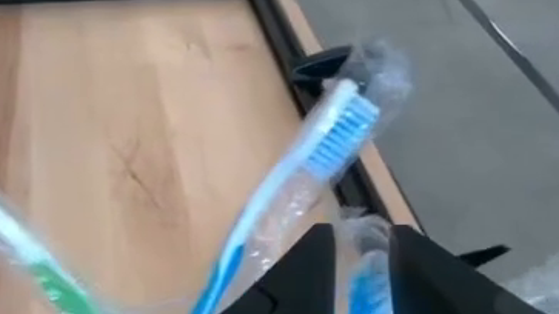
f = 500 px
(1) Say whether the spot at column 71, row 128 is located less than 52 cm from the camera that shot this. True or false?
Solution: True
